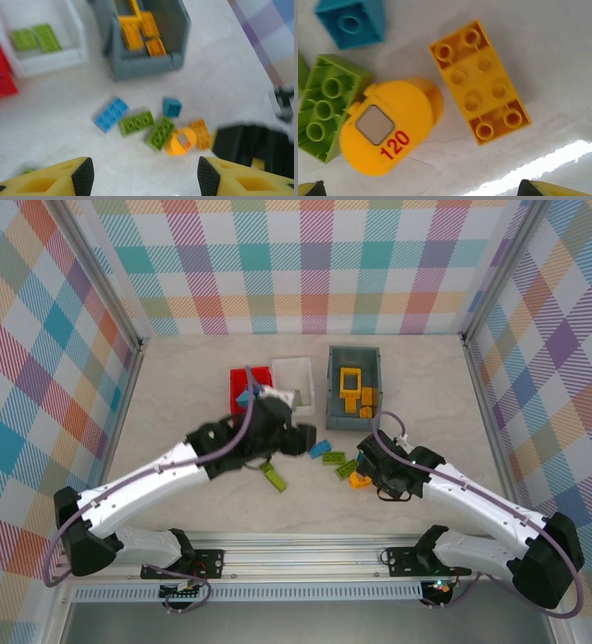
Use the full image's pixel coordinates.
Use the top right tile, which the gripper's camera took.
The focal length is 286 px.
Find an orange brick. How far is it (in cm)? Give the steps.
Position in the image: (478, 80)
Endpoints: (453, 33), (505, 133)
Span in pixels = sqrt((505 - 453)^2 + (133 - 33)^2) = 113 px
Real span ≈ 6.1 cm
Depth = focal length * real span / span in pixels = 286 * 6.1 / 113 = 15.4 cm
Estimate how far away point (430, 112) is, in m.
0.152
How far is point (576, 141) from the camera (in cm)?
16.3
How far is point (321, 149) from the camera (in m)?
0.185
